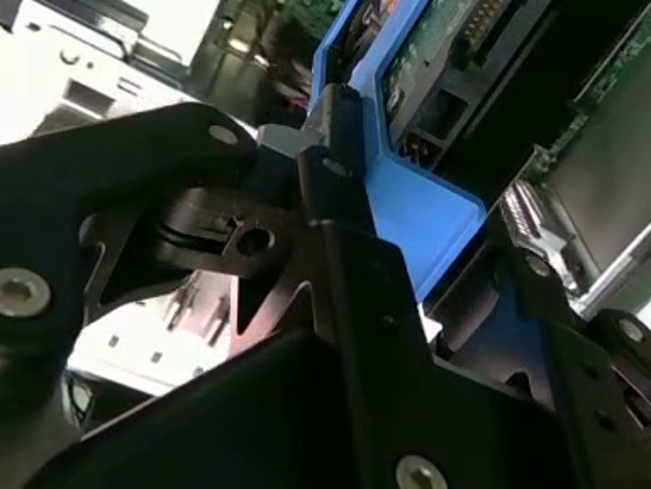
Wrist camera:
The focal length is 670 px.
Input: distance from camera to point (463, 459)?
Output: About 73 millimeters.
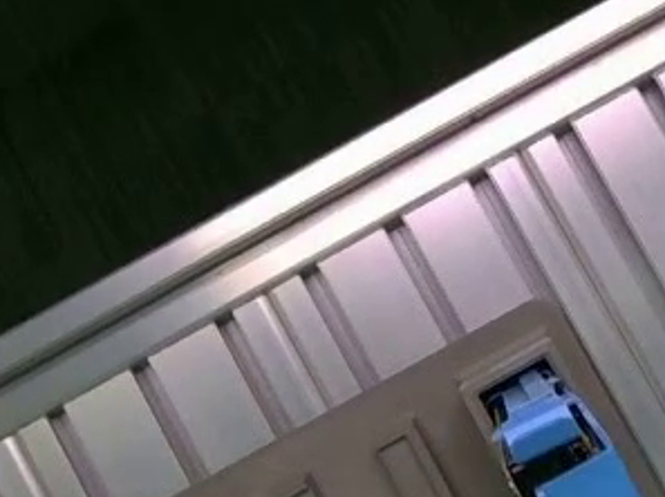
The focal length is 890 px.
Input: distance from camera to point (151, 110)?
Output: About 1214 millimeters.
